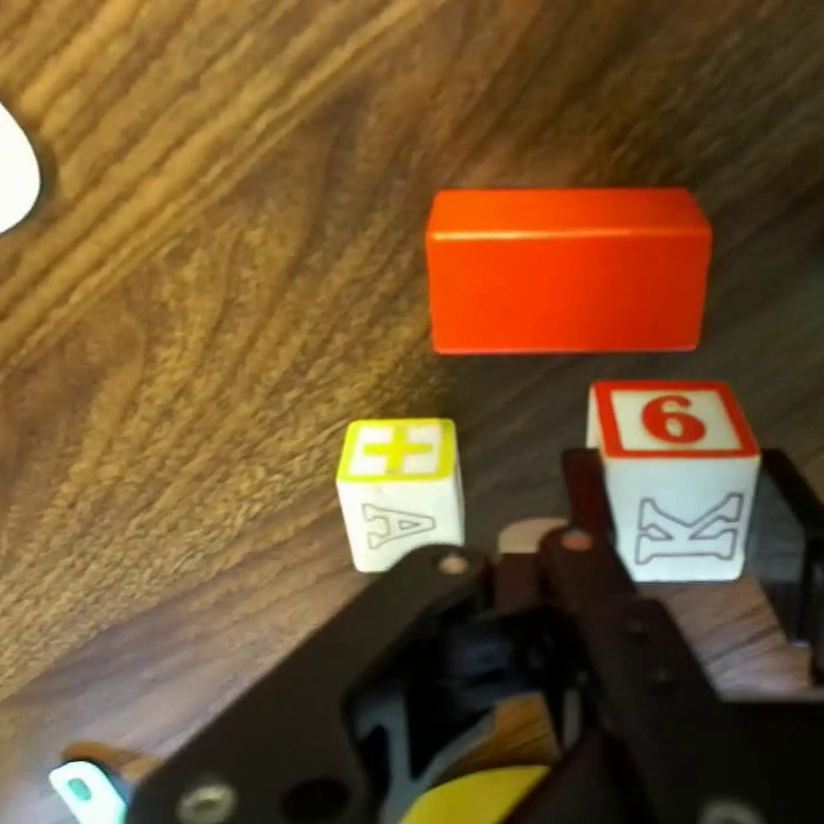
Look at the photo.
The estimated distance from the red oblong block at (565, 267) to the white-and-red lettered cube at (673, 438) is 4.4cm.
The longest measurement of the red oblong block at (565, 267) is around 5.9cm.
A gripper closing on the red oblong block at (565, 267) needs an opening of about 3.7cm.
